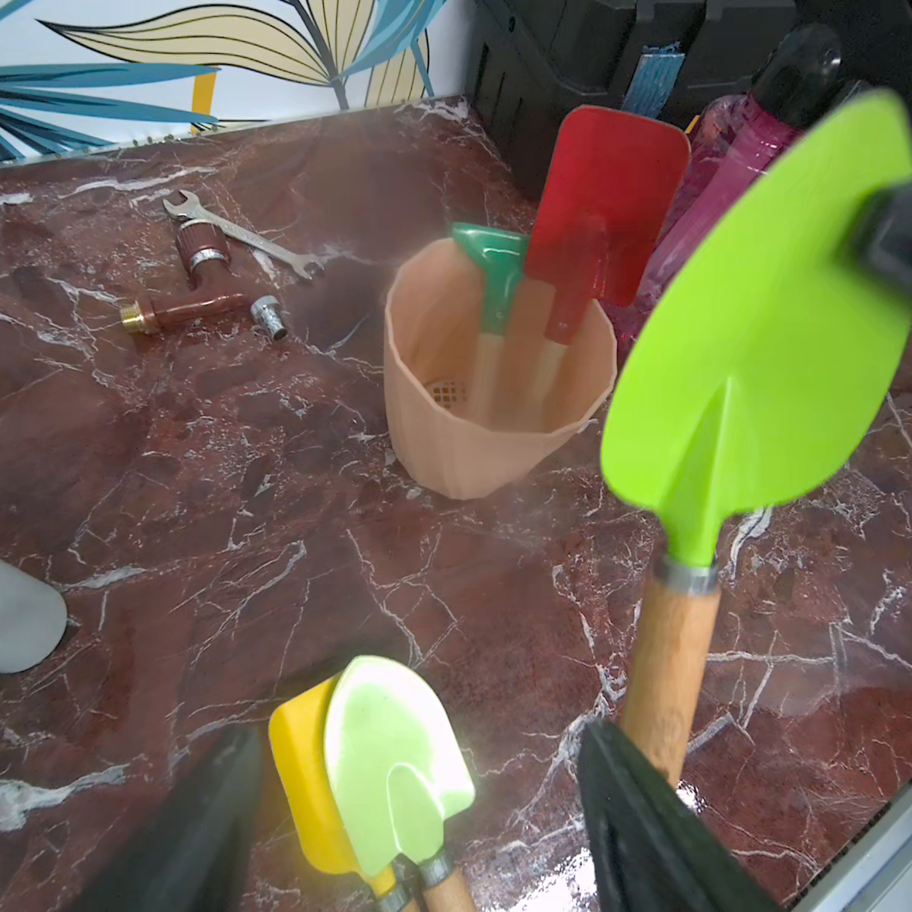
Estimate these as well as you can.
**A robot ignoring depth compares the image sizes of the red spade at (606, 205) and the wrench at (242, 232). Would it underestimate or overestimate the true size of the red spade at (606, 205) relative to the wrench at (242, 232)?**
Overestimate.

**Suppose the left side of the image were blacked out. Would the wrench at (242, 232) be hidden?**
Yes.

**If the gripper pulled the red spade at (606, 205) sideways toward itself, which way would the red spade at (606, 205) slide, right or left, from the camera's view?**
Left.

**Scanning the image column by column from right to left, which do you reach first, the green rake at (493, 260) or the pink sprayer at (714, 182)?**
The pink sprayer.

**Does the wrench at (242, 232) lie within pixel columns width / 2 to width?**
No.

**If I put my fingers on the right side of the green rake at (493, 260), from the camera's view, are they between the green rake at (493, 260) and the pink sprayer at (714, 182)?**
Yes.

